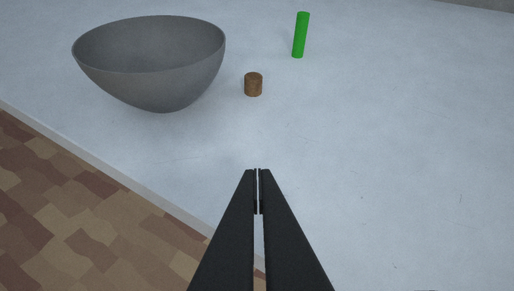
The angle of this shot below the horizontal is 44°.
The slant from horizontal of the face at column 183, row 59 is 53°.
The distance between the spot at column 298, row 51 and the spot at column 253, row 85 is 0.137m.
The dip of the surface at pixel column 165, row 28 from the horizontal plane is 76°.
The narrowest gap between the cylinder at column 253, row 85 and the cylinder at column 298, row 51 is 0.114m.
